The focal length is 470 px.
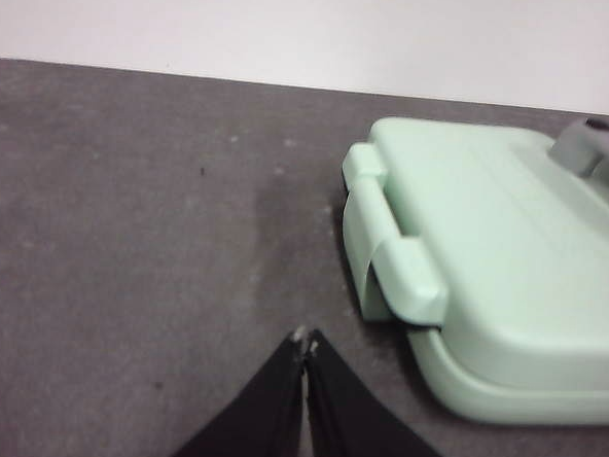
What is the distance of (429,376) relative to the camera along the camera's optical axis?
24.6 cm

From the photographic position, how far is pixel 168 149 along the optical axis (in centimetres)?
48.5

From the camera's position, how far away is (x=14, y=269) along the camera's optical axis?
1.045 ft

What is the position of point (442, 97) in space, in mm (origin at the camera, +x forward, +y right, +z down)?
(733, 216, -205)

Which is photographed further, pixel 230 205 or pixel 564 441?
pixel 230 205

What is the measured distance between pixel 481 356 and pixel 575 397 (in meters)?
0.05

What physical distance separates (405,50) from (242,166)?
35.9 cm

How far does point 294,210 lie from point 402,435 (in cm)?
35.2

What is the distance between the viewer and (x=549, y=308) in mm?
220

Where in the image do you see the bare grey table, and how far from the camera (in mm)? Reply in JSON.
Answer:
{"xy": [133, 254], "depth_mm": 344}

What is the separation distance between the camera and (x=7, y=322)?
28.1 centimetres

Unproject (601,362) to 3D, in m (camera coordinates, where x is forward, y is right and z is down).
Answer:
(0.207, 0.132, 0.060)

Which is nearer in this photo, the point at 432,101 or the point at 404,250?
the point at 404,250

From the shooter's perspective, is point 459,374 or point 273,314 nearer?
point 459,374

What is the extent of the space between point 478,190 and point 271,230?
0.17 metres

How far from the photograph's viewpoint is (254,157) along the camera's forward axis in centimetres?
49.4

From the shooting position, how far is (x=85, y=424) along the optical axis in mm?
236

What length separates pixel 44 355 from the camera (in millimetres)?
266
